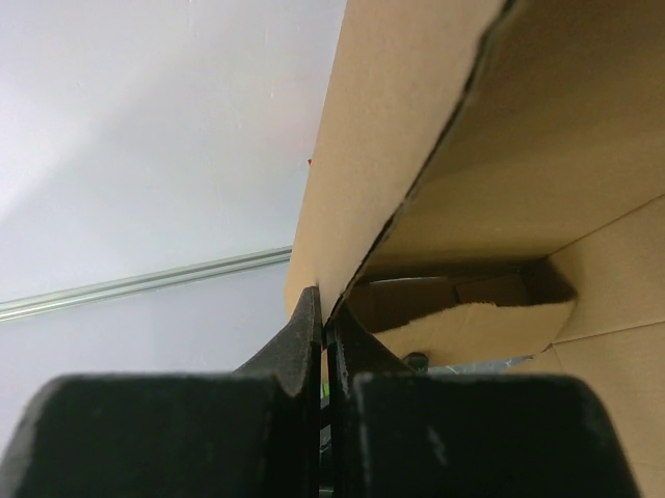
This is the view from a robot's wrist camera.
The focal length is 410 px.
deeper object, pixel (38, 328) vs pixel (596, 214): Pixel (38, 328).
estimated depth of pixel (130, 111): 549 millimeters.
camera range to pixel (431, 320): 262 millimeters.
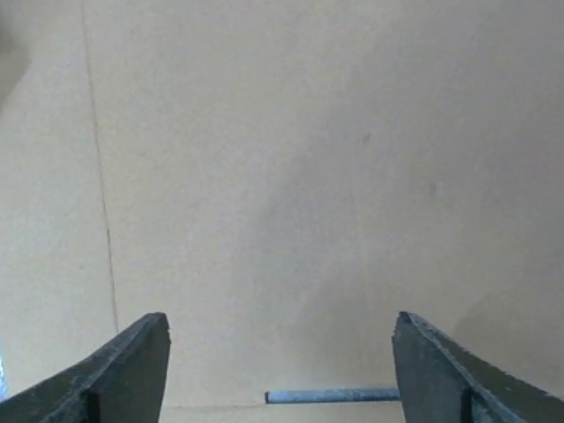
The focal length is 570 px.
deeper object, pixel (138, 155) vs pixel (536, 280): Pixel (138, 155).
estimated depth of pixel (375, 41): 193 millimeters.
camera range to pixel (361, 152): 192 millimeters.
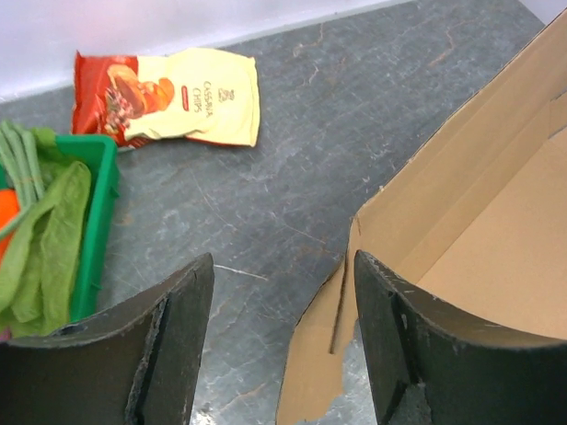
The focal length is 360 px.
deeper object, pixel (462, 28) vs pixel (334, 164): Pixel (462, 28).
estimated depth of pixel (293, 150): 535 millimeters.
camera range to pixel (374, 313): 119 millimeters.
